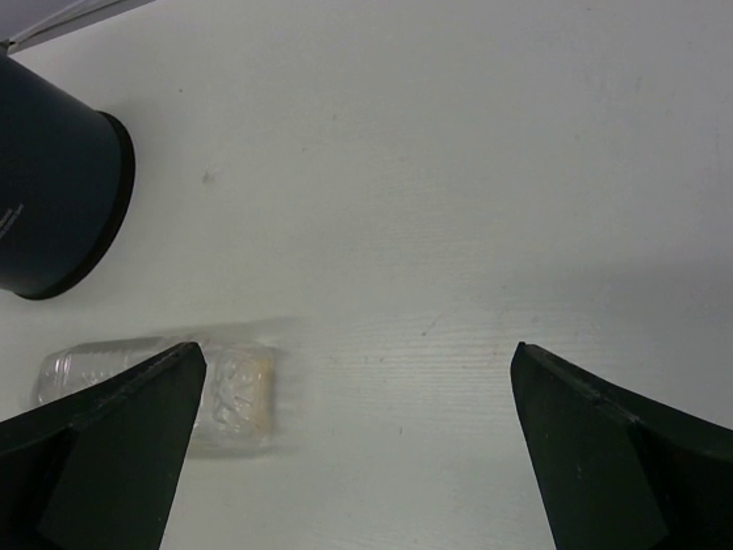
Q1. In this picture, how far from the camera is pixel (298, 317)? [inches] Use a full sentence.
A1. The camera sees pixel (298, 317) at a depth of 16.1 inches.

Q2. In this picture, how far from the camera is pixel (30, 22)? [inches] Use a full sentence.
A2. The camera sees pixel (30, 22) at a depth of 29.8 inches.

Q3. In this picture, how far from the camera is pixel (311, 201)? [inches] Use a full sentence.
A3. The camera sees pixel (311, 201) at a depth of 17.2 inches.

